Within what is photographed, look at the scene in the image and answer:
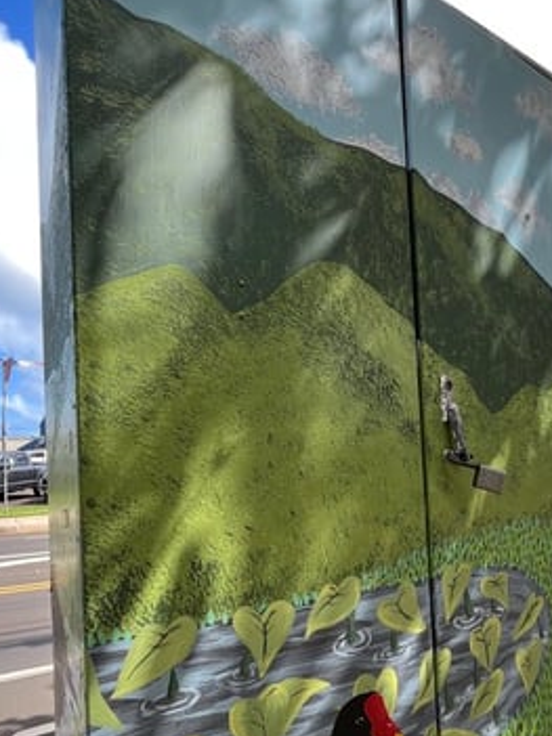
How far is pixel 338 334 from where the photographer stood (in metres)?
1.31

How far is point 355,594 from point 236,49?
3.44 ft

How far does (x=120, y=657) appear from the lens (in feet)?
3.18

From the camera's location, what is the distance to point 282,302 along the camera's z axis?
4.06 feet

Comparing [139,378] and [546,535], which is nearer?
[139,378]

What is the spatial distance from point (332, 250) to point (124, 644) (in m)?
0.82

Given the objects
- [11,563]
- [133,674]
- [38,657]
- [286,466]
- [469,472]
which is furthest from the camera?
[11,563]

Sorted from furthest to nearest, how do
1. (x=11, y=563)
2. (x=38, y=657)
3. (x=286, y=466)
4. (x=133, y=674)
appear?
(x=11, y=563)
(x=38, y=657)
(x=286, y=466)
(x=133, y=674)

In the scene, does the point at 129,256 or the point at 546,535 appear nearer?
the point at 129,256

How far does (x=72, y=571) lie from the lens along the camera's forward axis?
107 cm

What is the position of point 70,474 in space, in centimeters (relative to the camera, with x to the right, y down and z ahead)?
(-34, 18, 108)

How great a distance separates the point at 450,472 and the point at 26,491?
1993 centimetres

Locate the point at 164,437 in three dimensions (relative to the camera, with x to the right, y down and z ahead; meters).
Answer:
(-0.18, 0.12, 1.07)

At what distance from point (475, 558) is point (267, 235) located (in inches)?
35.2

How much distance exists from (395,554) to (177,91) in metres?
0.97

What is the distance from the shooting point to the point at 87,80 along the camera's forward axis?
3.52 feet

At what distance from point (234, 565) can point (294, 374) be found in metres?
0.37

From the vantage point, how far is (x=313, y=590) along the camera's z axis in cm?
120

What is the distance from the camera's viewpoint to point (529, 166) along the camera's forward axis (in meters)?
1.83

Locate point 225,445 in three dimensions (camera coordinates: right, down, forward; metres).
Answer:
(-0.09, 0.14, 1.13)

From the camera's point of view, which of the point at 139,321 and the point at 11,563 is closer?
the point at 139,321

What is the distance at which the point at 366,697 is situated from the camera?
125 centimetres

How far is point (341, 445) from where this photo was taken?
1.28 m
